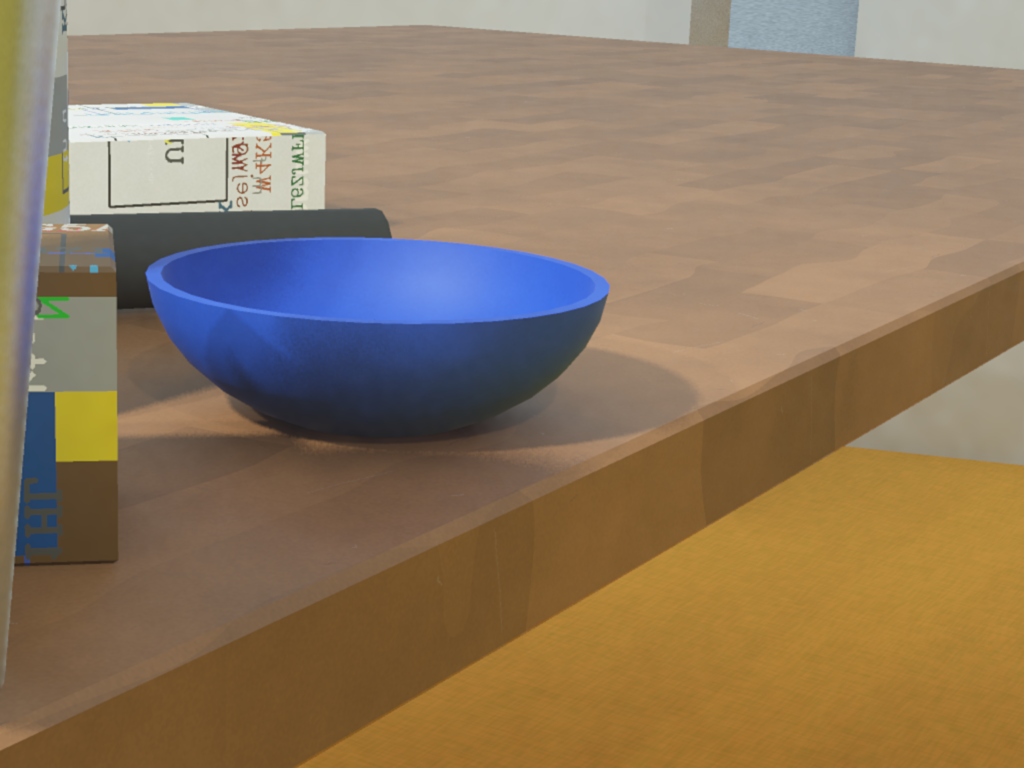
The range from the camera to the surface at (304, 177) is 58 cm.
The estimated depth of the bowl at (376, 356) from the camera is 34 cm.
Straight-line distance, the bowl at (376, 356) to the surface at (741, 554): 205 cm.
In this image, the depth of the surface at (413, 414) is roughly 36 cm.
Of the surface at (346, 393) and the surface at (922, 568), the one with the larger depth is the surface at (922, 568).
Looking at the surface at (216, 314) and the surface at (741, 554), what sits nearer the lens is the surface at (216, 314).
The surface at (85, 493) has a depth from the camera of 29 cm.
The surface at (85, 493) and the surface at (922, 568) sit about 214 cm from each other.
